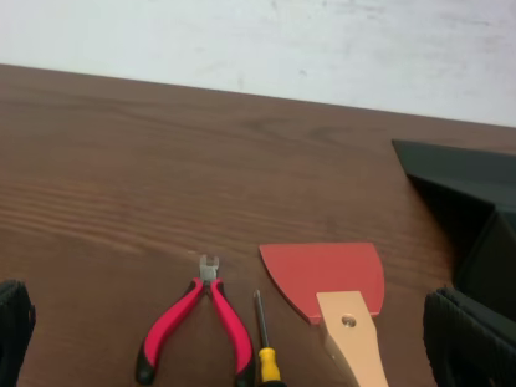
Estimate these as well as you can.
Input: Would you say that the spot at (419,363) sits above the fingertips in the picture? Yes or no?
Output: no
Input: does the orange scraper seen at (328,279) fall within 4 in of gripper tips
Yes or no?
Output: no
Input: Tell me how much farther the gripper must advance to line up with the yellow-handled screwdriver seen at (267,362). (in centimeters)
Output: 9.7
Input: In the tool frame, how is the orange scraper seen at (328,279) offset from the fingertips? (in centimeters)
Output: 7.4 to the right, 14.0 down and 16.5 forward
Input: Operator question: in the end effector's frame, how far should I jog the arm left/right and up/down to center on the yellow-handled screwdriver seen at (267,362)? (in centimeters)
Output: 2.3 to the right and 14.6 down
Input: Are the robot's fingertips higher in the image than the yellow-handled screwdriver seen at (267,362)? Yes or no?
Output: yes
